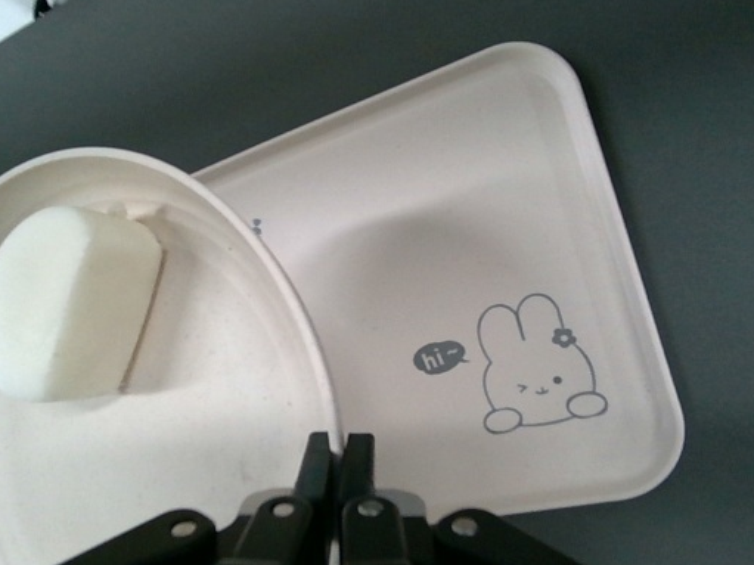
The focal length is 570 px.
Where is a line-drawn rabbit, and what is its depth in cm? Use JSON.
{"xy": [537, 373], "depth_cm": 27.7}
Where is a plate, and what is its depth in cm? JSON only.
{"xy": [440, 219], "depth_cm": 29.9}
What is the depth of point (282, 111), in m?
0.34
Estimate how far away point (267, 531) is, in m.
0.11
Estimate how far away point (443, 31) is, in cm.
30.4
